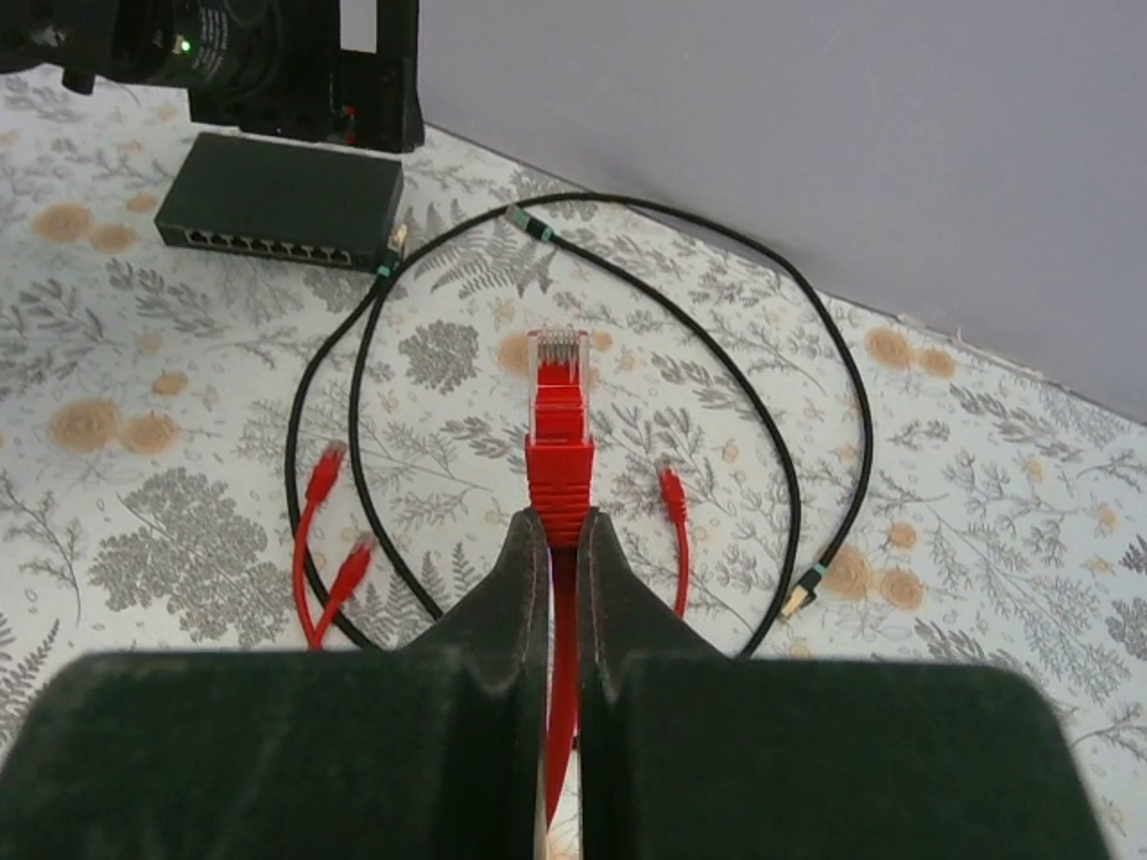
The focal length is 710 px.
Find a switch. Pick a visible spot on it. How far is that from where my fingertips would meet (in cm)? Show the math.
Where the fingertips would meet: pixel (567, 528), depth ≈ 14.9 cm
Switch: pixel (278, 194), depth ≈ 52.5 cm
Forward = object depth − fingertip depth = 52.5 − 14.9 = 37.6 cm
Right of the fingertips ≈ -22.1 cm
Down from the fingertips ≈ -20.2 cm
Total distance = √(forward² + right² + down²) = √(37.6² + (-22.1)² + (-20.2)²) = 48.1 cm
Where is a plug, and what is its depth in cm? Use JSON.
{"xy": [558, 386], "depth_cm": 13.2}
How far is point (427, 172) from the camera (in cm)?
59.0
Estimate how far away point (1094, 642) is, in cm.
46.0
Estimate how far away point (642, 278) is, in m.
0.56
